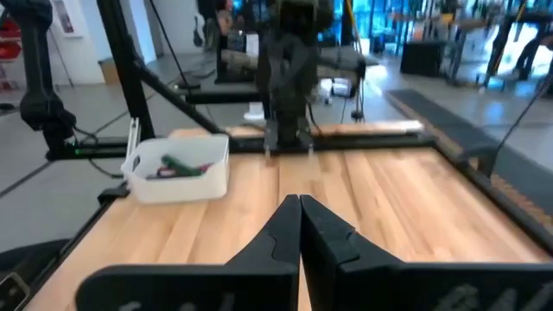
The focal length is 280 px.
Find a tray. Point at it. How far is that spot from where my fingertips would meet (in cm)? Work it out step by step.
Where the fingertips would meet: at (301, 205), depth: about 10.9 cm
Tray: at (216, 183), depth: about 53.7 cm
Forward = object depth - fingertip depth = 53.7 - 10.9 = 42.8 cm
Right of the fingertips: about -12.2 cm
Down from the fingertips: about 3.1 cm
Distance = sqrt(forward^2 + right^2 + down^2) = sqrt(42.8^2 + (-12.2)^2 + 3.1^2) = 44.6 cm
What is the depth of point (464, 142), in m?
2.449
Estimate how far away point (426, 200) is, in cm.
52.1
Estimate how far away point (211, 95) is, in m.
1.024
